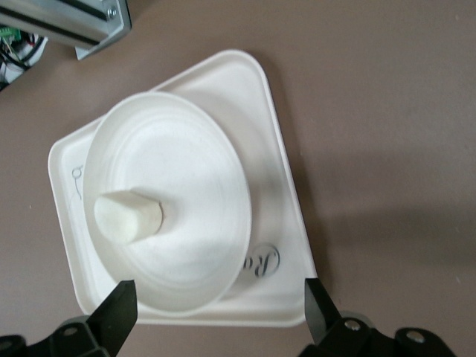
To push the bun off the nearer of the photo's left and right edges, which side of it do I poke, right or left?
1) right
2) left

1

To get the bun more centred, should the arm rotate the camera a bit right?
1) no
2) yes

1

